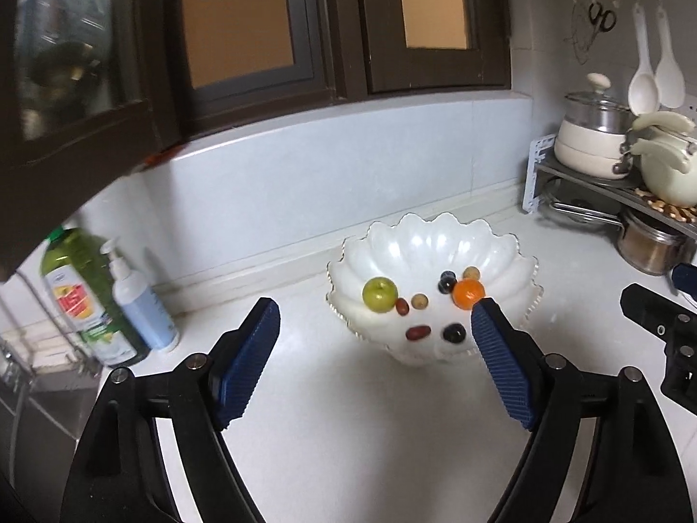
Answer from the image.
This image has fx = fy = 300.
Operator: In the wrist camera's frame, what's the left/right, up/down and forward/back translation from the white scalloped bowl seen at (x=412, y=253) to the green apple seen at (x=379, y=292)? Roughly is fine.
Robot: Left: 54mm; down: 40mm; back: 106mm.
Operator: Is the green apple more than 70mm wide? (yes/no)
Robot: No.
